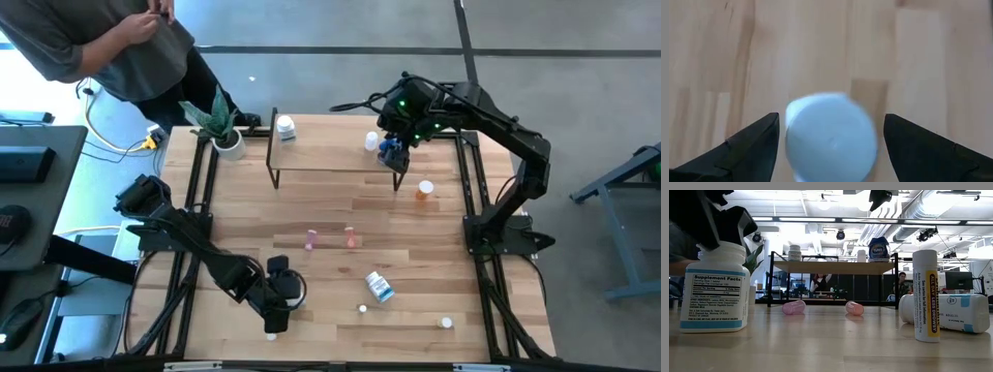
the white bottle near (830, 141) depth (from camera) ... 0.095 metres
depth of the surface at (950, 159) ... 0.068 metres
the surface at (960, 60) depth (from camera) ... 0.214 metres
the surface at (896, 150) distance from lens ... 0.097 metres
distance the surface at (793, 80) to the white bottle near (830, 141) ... 0.101 metres
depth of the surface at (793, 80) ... 0.187 metres
